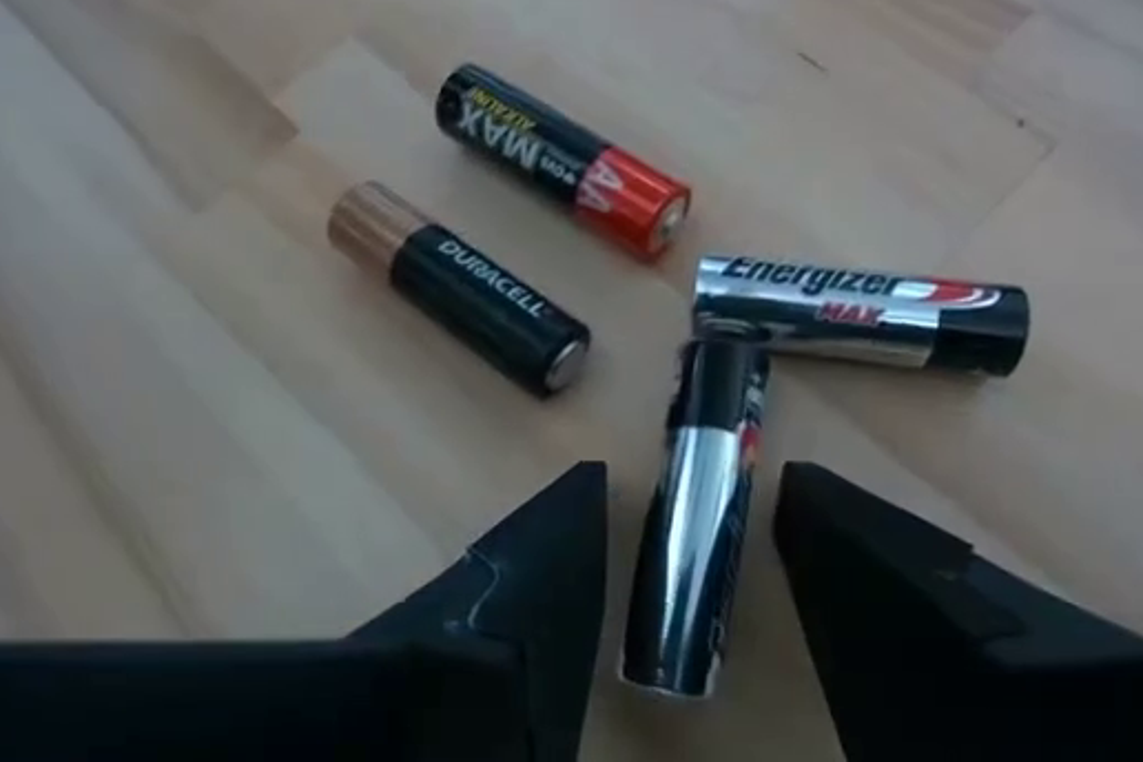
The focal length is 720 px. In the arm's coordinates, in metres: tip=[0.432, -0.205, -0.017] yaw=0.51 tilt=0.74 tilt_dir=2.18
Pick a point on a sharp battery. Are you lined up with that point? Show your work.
Sharp battery: at (694, 528)
Spot straight below the gripper: (693, 489)
Error right in the image: about 0.000 m
Error up in the image: about -0.008 m
Image right, in the arm's axes = (cos(yaw), sin(yaw)) = (cos(0.51), sin(0.51)) = (0.873, 0.488)
Image up, in the arm's axes = (-sin(yaw), cos(yaw)) = (-0.488, 0.873)
Move = error right * image right + error up * image up = 0.000 * (0.873, 0.488) + (-0.008) * (-0.488, 0.873) = (0.004, -0.007) m
Goal = tip + move = (0.432, -0.205) + (0.004, -0.007) = (0.436, -0.212) m
Length of the move = sqrt(0.004^2 + (-0.007)^2) = 0.008 m
Lined up (within 0.02 m)? 0.008 < 0.02, so yes
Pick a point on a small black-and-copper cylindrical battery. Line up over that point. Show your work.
Small black-and-copper cylindrical battery: at (488, 306)
Spot straight below the gripper: (693, 489)
Error right in the image: about -0.027 m
Error up in the image: about 0.023 m
Image right, in the arm's axes = (cos(yaw), sin(yaw)) = (cos(0.51), sin(0.51)) = (0.873, 0.488)
Image up, in the arm's axes = (-sin(yaw), cos(yaw)) = (-0.488, 0.873)
Move = error right * image right + error up * image up = -0.027 * (0.873, 0.488) + 0.023 * (-0.488, 0.873) = (-0.035, 0.007) m
Goal = tip + move = (0.432, -0.205) + (-0.035, 0.007) = (0.397, -0.198) m
Length of the move = sqrt((-0.035)^2 + 0.007^2) = 0.036 m
Lined up already (within 0.02 m)? 0.036 >= 0.02, so no
